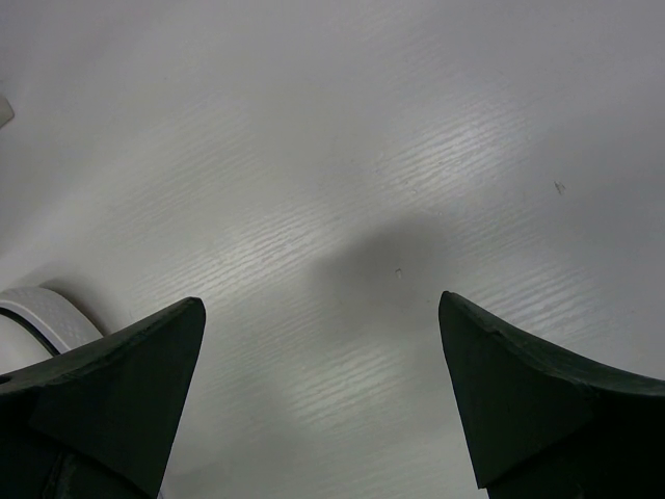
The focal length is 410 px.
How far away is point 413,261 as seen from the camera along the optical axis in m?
0.220

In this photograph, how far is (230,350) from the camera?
0.796ft

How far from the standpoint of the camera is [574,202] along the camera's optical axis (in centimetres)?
20.5

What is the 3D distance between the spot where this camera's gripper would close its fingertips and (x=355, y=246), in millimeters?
81

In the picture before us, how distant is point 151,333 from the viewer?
108mm

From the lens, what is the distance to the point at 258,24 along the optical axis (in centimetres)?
22.2

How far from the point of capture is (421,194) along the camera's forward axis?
21.6 cm

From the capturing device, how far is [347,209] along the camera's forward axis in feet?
0.733

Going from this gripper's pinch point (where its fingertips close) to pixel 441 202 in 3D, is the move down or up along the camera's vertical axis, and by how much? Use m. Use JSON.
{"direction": "up", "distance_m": 0.046}

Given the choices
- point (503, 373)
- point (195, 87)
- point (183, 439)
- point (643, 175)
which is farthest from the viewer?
point (183, 439)

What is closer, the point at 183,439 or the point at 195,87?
the point at 195,87

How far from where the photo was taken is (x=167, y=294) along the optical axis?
246mm

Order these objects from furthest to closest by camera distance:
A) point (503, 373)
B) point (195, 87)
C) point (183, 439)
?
point (183, 439)
point (195, 87)
point (503, 373)

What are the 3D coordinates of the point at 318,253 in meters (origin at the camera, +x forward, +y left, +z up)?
(0.228, 0.009, 0.000)

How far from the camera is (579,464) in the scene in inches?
2.59

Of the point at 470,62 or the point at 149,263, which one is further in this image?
the point at 149,263

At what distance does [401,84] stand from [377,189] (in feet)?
0.182

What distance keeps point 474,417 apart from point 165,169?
0.683ft

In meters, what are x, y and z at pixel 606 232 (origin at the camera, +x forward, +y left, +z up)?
(0.204, -0.136, 0.010)

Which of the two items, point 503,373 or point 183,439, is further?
point 183,439

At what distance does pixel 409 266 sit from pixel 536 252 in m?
0.065

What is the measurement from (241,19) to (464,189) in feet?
0.500

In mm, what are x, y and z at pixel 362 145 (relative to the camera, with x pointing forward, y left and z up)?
(219, -15, 57)

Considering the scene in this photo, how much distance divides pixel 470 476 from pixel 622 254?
5.66 inches

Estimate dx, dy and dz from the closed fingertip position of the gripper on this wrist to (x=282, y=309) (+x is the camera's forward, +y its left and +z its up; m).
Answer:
(0.086, 0.025, -0.013)

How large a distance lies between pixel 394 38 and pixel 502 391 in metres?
0.185

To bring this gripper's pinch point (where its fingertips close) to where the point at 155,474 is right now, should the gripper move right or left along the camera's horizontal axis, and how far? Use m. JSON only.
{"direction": "left", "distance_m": 0.043}
